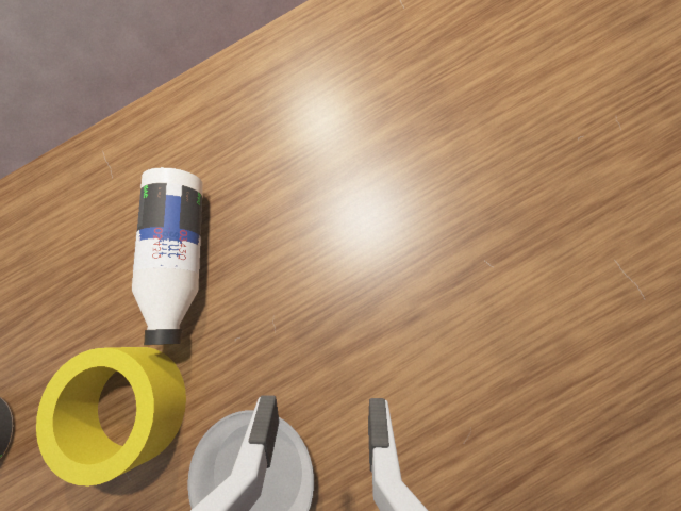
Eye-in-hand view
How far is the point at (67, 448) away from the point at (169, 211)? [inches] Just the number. 8.5
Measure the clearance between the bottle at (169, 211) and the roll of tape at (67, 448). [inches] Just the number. 0.3
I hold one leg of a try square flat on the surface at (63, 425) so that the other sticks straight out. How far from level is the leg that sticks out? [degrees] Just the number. 0
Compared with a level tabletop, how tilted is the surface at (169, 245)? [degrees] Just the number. 34
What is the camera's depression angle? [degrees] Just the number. 75
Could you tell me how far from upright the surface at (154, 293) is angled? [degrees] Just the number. 62
